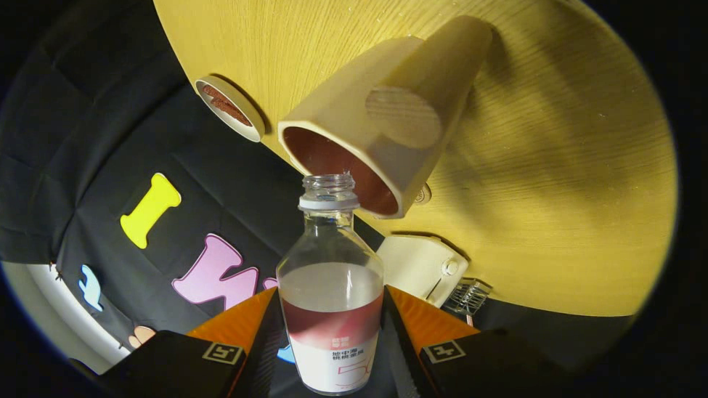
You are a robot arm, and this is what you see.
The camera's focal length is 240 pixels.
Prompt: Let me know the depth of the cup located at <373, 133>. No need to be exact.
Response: About 4 inches

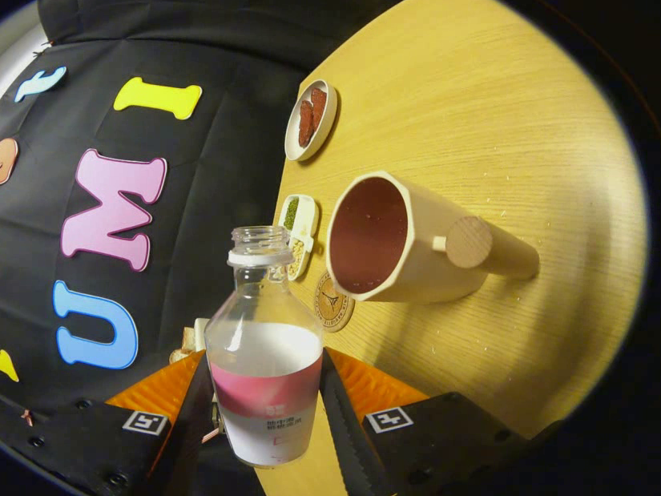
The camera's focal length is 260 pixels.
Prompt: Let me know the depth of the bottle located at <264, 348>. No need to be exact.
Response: About 4 inches

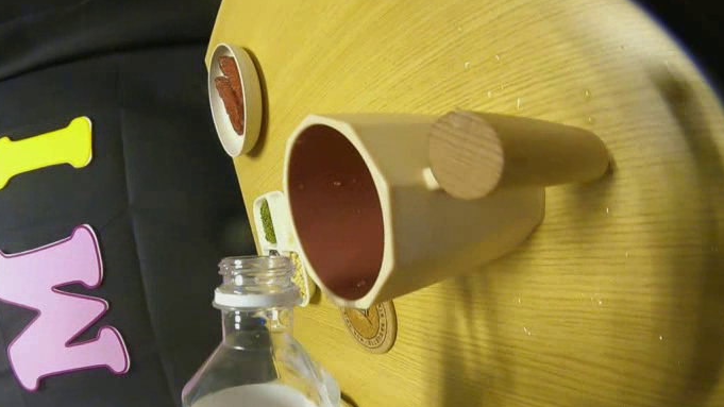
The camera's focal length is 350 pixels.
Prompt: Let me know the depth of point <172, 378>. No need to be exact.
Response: About 21 inches

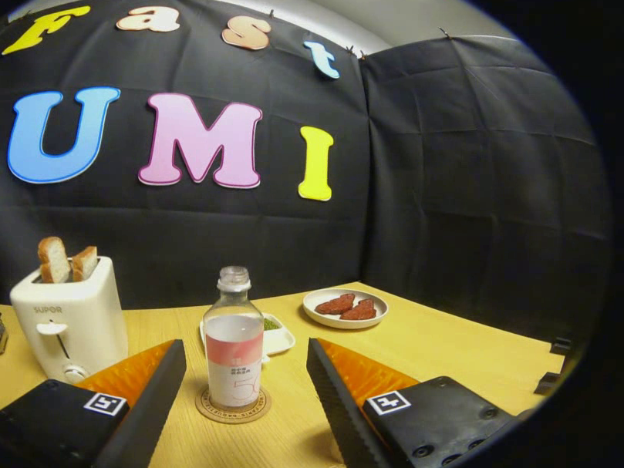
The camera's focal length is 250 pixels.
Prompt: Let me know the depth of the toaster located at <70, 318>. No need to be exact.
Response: About 6 inches

